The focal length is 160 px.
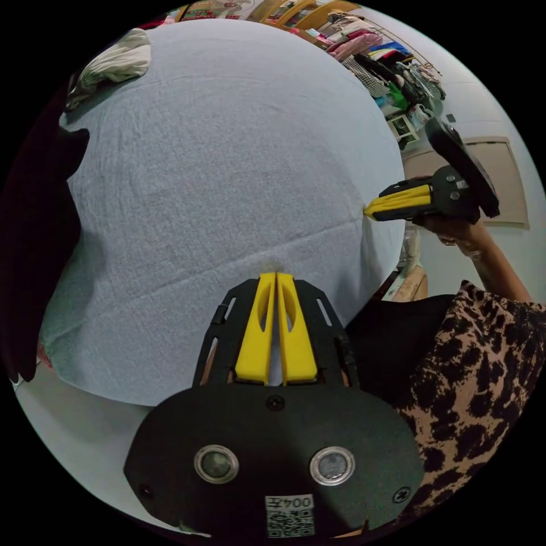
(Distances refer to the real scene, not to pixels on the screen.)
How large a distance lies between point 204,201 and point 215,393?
0.15 m

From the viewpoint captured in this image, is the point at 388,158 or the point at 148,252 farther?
the point at 388,158

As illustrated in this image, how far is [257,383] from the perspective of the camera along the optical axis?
6.0cm

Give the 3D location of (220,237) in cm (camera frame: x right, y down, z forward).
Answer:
(-5.2, -3.9, 14.5)

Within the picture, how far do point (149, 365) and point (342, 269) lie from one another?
10.55 inches

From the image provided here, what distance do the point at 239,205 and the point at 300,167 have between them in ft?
0.33

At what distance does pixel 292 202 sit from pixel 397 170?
1.526ft

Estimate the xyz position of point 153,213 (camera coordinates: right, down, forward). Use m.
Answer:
(-0.110, -0.059, 0.113)

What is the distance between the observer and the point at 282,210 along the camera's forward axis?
0.17 m

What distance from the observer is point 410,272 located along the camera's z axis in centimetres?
133.5

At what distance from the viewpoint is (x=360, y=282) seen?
24.9 centimetres

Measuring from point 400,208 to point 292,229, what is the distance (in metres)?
0.16

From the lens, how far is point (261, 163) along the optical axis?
0.15m

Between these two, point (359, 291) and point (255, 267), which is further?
point (359, 291)

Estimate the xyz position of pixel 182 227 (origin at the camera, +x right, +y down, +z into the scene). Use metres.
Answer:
(-0.084, -0.046, 0.128)

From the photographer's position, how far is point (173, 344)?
130 mm

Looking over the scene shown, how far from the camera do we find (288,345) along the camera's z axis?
2.84 inches

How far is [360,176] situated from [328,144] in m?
0.08

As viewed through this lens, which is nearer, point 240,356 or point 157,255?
point 240,356

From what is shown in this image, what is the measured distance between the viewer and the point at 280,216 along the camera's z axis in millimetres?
168

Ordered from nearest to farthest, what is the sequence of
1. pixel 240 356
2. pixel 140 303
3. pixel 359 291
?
pixel 240 356
pixel 140 303
pixel 359 291

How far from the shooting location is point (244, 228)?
15.4 cm

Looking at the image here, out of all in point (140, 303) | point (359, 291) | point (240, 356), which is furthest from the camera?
point (359, 291)
